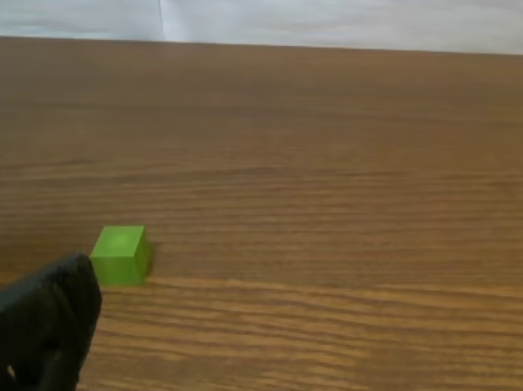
Prompt: Could you tell me how far to the left or right the green cube seen at [122, 255] is from the fingers?
a) 132 mm right
b) 132 mm left
Response: b)

Prompt: Depth reading at the green cube seen at [122, 255]?
a) 998 mm
b) 544 mm
c) 161 mm
d) 296 mm
Response: d)

